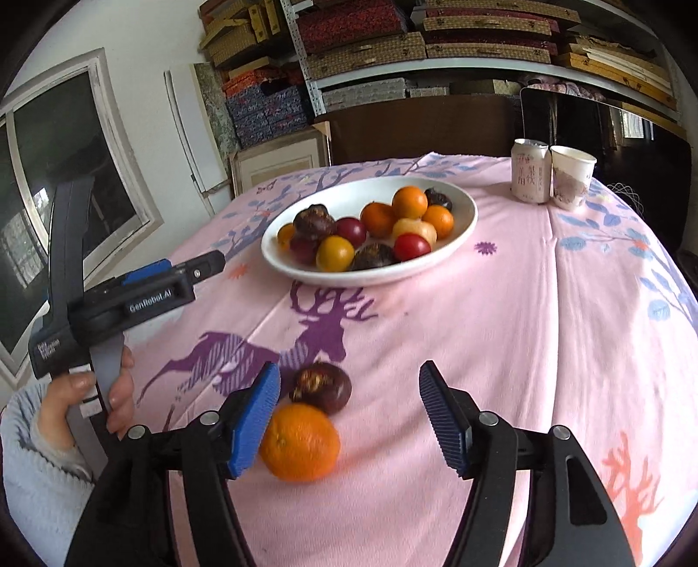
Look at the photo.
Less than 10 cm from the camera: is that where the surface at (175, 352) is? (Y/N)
N
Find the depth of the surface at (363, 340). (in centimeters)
20.9 cm
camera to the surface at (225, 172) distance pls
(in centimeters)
137.5 cm
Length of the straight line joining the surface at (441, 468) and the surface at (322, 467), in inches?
2.6 in
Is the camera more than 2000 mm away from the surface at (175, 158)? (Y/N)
N
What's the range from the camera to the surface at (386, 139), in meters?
1.036 m
